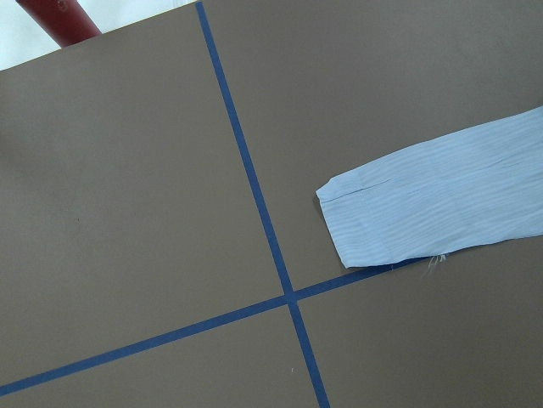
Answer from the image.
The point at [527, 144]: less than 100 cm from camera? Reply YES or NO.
YES.
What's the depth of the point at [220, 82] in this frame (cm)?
About 48.0 cm from the camera.
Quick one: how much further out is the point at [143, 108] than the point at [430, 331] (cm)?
Looks like 9.5 cm.
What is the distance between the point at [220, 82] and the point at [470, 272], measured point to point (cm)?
35.0 cm or so.
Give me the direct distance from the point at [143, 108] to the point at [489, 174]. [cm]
~40.0 cm
